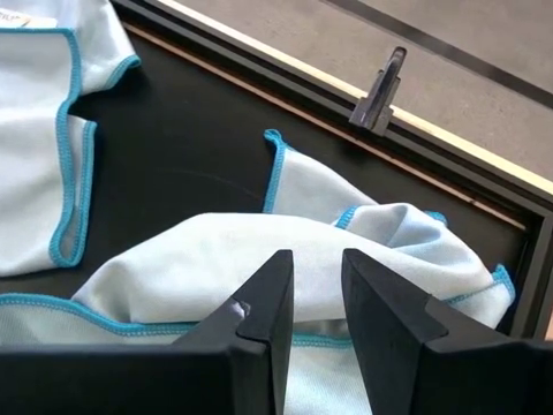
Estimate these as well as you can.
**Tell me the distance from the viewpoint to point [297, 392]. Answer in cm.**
18 cm

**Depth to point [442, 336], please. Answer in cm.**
6 cm

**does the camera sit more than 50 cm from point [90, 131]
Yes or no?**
No

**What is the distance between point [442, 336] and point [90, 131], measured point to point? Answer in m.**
0.26 m

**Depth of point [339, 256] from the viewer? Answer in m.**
0.20 m

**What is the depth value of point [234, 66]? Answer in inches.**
12 in

